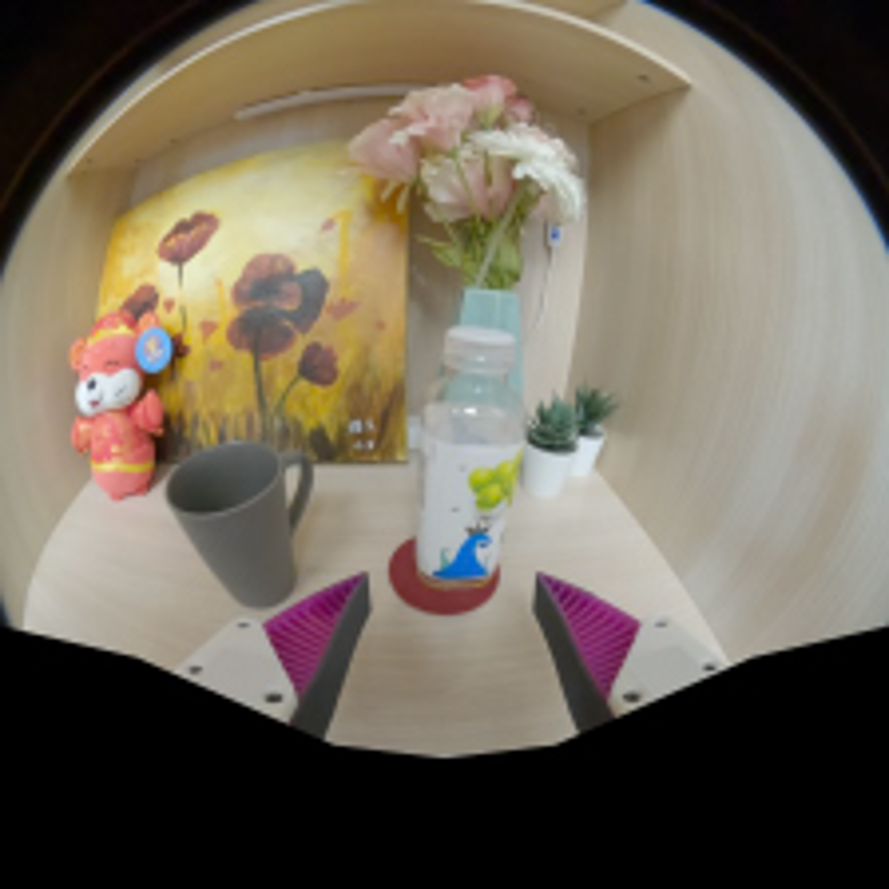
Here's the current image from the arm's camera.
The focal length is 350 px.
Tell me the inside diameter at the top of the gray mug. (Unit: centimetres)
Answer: 8cm
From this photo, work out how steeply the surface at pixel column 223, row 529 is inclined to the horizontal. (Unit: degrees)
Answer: 82 deg
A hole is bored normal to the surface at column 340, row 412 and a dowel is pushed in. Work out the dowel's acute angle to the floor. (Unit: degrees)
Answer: 11 deg
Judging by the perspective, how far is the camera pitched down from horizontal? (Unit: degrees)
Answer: 28 deg
